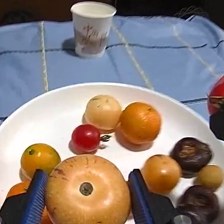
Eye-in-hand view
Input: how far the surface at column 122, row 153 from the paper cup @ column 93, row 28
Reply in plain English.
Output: 20.8 centimeters
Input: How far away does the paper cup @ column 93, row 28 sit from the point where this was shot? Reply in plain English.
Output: Close to 35.9 centimeters.
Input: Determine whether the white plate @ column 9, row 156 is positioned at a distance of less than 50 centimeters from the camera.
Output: yep
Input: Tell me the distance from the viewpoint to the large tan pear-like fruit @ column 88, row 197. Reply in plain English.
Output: Roughly 10.1 centimeters.
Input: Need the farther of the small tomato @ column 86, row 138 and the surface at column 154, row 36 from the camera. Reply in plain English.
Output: That's the surface at column 154, row 36.
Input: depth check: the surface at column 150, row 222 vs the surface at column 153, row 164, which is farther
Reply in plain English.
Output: The farther one is the surface at column 153, row 164.
